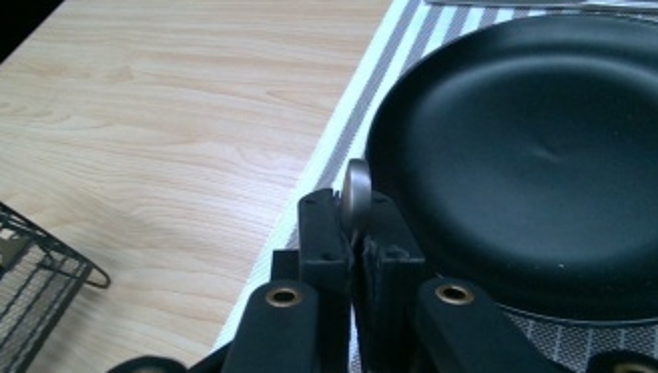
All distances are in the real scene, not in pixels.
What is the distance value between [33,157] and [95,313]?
8.41 inches

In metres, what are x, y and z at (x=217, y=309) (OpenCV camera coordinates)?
(-0.071, 0.078, 0.272)

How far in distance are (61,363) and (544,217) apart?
0.314 meters

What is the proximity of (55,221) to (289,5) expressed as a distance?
0.983 feet

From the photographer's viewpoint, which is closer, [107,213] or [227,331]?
[227,331]

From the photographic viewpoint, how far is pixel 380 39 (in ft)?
1.233

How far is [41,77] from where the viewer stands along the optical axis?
499 millimetres

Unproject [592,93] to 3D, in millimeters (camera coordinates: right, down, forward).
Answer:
(164, -58, 280)

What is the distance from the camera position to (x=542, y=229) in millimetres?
240

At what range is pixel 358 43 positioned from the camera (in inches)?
15.03

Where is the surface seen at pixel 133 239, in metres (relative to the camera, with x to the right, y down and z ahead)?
(-0.148, 0.040, 0.322)

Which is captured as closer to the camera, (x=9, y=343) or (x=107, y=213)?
(x=9, y=343)

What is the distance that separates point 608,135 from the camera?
0.858 feet

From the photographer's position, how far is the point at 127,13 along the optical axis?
52.9cm

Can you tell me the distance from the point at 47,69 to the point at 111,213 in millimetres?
281

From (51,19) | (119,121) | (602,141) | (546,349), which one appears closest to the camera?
(546,349)

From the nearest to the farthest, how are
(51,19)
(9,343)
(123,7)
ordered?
(9,343), (123,7), (51,19)

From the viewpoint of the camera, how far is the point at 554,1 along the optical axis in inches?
13.41

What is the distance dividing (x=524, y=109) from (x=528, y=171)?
48mm

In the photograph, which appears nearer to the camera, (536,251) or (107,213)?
(536,251)

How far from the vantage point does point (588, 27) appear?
290mm

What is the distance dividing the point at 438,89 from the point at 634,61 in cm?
11.7

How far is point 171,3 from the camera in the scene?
51.2 centimetres
